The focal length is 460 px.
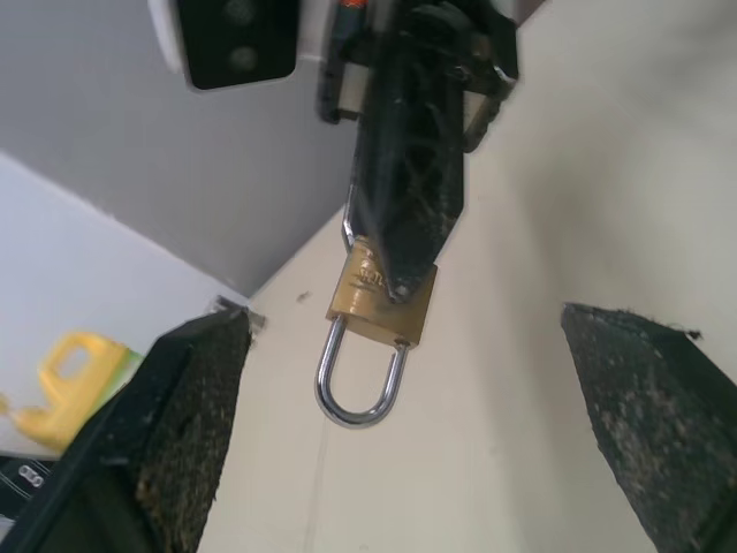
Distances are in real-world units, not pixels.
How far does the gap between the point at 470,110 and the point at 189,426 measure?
4.57 inches

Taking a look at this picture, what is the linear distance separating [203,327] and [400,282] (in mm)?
41

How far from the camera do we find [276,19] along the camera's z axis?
5.07 inches

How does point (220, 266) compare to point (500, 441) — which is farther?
point (220, 266)

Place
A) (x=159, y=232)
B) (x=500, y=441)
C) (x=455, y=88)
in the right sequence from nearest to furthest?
(x=455, y=88), (x=500, y=441), (x=159, y=232)

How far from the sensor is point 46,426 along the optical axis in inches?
19.10

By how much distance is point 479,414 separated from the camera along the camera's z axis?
0.812 feet

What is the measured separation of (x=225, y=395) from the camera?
83mm

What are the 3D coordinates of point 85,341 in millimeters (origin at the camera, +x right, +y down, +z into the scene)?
(-340, 76, 542)

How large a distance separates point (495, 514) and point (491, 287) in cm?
13.9

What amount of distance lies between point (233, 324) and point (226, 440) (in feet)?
0.072

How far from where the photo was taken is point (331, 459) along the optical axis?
12.84 inches

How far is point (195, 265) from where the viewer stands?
0.778m

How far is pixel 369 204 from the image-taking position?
10.4 centimetres

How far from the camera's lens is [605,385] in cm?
8.4

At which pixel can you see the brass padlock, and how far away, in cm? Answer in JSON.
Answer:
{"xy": [380, 305], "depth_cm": 10.7}

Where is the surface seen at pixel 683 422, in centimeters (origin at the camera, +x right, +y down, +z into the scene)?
(4.5, 2.1, 6.5)

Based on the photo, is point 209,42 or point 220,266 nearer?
point 209,42
